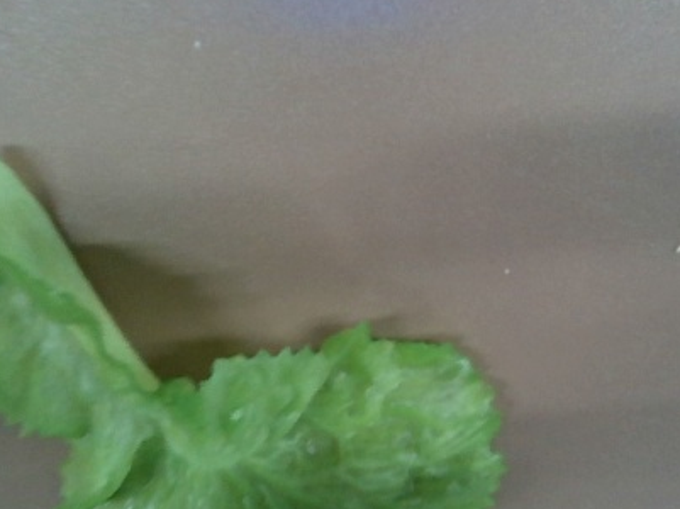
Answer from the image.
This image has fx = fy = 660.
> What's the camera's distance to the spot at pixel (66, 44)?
16.2 centimeters.
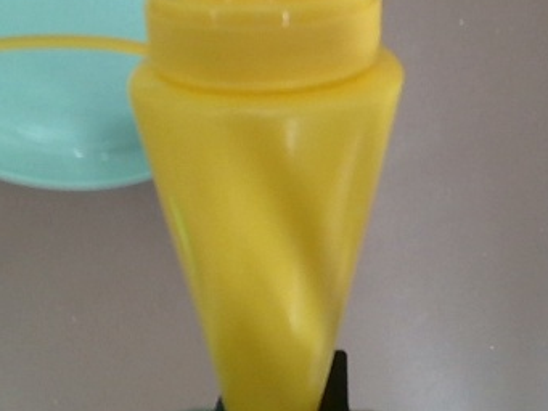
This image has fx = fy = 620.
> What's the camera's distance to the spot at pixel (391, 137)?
42.6 centimeters.
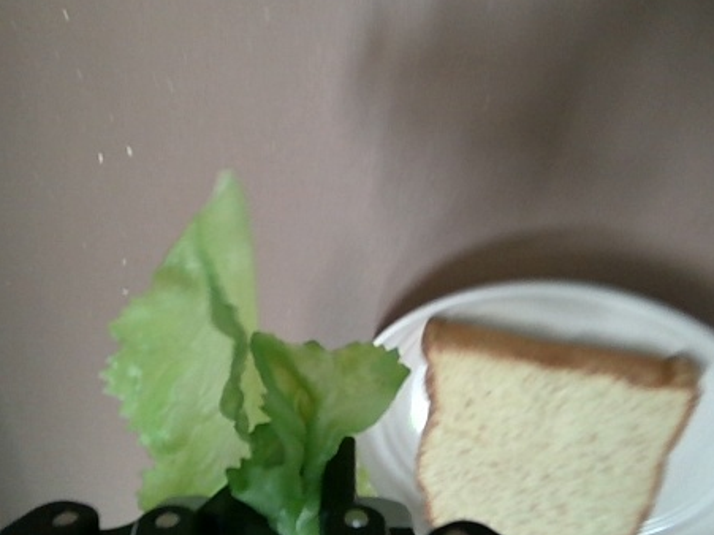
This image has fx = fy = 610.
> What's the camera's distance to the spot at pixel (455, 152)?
25.0 centimeters.
